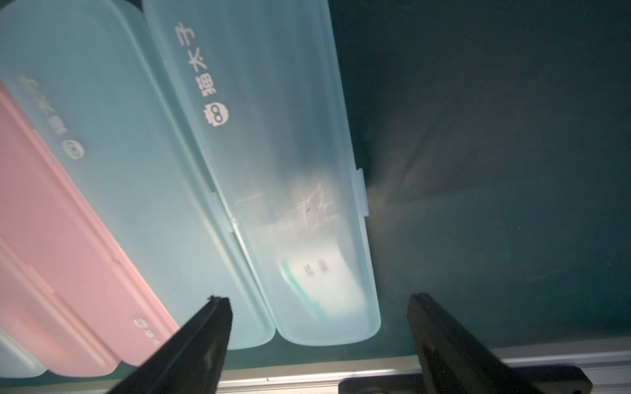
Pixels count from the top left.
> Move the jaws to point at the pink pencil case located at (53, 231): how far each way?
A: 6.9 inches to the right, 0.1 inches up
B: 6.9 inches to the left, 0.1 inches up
B: 6.9 inches to the left, 0.1 inches up
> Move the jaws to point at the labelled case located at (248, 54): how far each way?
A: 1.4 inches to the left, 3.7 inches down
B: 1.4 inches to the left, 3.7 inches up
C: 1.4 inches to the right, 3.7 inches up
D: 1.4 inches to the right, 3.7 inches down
B: 1.4 inches to the left, 3.7 inches up
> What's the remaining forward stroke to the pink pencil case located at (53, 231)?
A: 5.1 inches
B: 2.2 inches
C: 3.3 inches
B: 2.2 inches
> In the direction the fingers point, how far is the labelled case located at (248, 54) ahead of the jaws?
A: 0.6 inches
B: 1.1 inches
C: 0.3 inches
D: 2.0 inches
D: 2.0 inches
